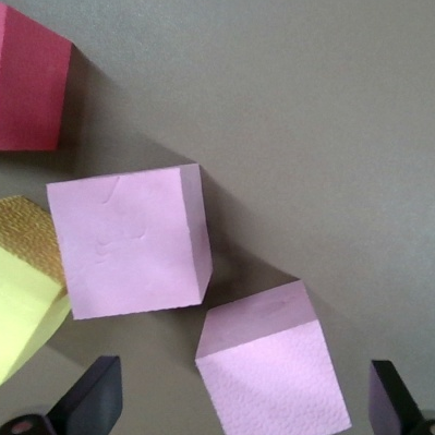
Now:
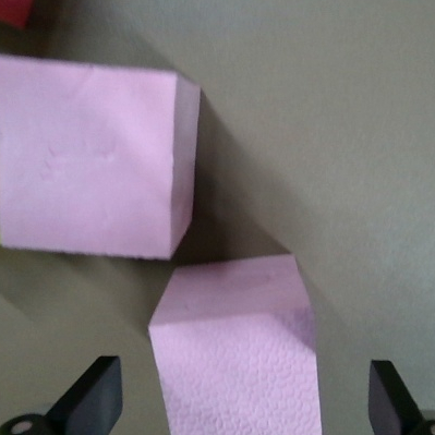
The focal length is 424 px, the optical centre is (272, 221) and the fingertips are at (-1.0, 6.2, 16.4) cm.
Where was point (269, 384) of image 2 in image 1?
[298, 387]
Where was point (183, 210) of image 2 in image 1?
[204, 265]
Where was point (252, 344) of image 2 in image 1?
[277, 358]
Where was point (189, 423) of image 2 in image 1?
[241, 432]
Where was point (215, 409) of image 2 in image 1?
[259, 416]
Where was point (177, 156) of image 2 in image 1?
[191, 226]
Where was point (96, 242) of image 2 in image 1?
[143, 302]
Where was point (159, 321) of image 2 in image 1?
[202, 354]
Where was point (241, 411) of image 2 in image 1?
[281, 414]
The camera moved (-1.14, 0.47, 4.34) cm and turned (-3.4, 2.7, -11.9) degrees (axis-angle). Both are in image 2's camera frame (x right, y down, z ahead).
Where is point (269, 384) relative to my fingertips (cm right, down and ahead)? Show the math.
Same point in image 1: (298, 387)
Lens distortion: small
Without the rotation = (298, 387) rotated by (3.4, -2.7, 11.9) degrees = (246, 358)
Shift in y = 358 - 384 = -26 px
Pixels from centre = 358 - 221 = 137 px
Depth = (focal length * move down - pixels from centre * move ahead) / shift = (424 * 0.47 - 137 * 4.34) / (-26) = (199.28 - 594.58) / (-26) = -395.3 / (-26) = 15.2 cm
Right of the camera = (x - centre x) * depth / focal length = (269 - 272) * 15.2 / 424 = -0.1 cm
Down from the camera = (y - centre y) * depth / focal length = (384 - 221) * 15.2 / 424 = 5.8 cm
From the fingertips = (right, down, depth) - fingertips = (-0.1, 5.8, 15.2) - (-1.0, 6.2, 16.4) = (0.9, -0.4, -1.2) cm
Between the fingers? yes
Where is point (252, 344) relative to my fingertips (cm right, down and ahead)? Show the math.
Same point in image 1: (277, 358)
Lens distortion: small
Without the rotation = (277, 358) rotated by (3.4, -2.7, 11.9) degrees = (232, 327)
Shift in x = 232 - 252 = -20 px
Pixels from centre = 232 - 272 = -40 px
Depth = (focal length * move right - pixels from centre * move ahead) / shift = (424 * (-1.14) - (-40) * 4.34) / (-20) = (-483.36 - (-173.6)) / (-20) = -309.76 / (-20) = 15.5 cm
Right of the camera = (x - centre x) * depth / focal length = (252 - 272) * 15.5 / 424 = -0.7 cm
Down from the camera = (y - centre y) * depth / focal length = (344 - 221) * 15.5 / 424 = 4.5 cm
From the fingertips = (right, down, depth) - fingertips = (-0.7, 4.5, 15.5) - (-1.0, 6.2, 16.4) = (0.3, -1.7, -0.9) cm
Between the fingers? no
